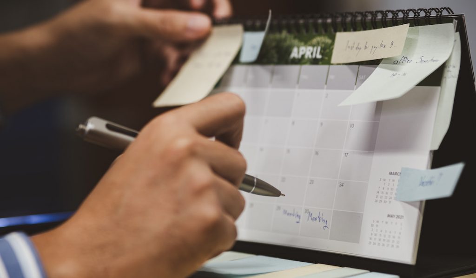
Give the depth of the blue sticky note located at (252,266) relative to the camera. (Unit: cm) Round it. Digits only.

41

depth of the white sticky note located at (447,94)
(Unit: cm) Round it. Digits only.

41

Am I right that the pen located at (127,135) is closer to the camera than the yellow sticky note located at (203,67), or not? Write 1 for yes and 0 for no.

1

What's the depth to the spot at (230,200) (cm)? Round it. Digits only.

36

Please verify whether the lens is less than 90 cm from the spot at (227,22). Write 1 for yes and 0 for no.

1

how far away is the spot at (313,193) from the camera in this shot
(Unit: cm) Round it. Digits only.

43

